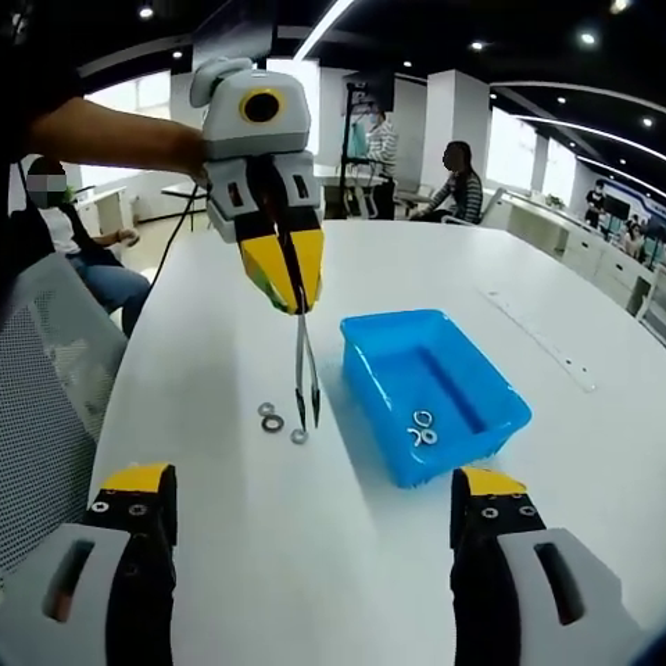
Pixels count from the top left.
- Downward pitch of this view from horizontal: 36 degrees
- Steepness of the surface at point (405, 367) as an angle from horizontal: 2 degrees
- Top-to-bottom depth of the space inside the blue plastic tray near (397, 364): 5.0 cm
